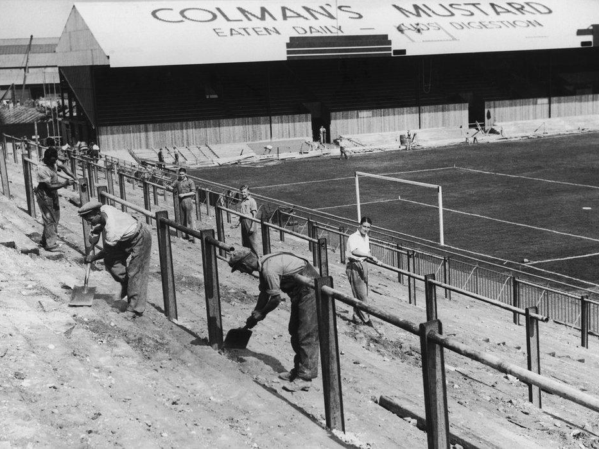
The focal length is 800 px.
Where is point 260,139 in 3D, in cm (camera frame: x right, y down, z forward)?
(-274, -595, 5621)

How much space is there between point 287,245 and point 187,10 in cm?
3843

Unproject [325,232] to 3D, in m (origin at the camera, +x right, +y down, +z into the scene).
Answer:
(0.70, 0.22, 21.91)

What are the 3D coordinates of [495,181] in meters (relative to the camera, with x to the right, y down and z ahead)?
(9.05, -1.97, 37.10)

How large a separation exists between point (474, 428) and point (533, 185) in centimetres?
2896

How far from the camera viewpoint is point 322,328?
7.61 metres

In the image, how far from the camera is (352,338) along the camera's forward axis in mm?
11206

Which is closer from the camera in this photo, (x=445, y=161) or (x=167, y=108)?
(x=445, y=161)

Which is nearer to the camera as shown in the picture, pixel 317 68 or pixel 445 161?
pixel 445 161

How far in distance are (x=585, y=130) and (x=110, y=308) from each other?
56500 millimetres

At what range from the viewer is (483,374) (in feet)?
35.0

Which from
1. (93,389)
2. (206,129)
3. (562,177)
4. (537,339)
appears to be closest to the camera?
(93,389)

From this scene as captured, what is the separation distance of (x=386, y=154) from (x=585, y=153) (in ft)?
39.6

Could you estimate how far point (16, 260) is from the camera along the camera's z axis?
1278 centimetres

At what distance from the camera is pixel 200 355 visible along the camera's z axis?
930 cm

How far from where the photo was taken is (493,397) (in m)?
9.63

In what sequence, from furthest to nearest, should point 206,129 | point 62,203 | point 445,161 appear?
point 206,129 > point 445,161 > point 62,203

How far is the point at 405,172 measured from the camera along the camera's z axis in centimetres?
4234

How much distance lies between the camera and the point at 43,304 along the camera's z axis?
1053 centimetres

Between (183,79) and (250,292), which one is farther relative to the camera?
(183,79)

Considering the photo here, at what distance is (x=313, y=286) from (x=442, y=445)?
2.08m

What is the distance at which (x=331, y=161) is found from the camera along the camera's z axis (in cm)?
4851

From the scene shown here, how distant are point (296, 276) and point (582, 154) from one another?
41.7 m
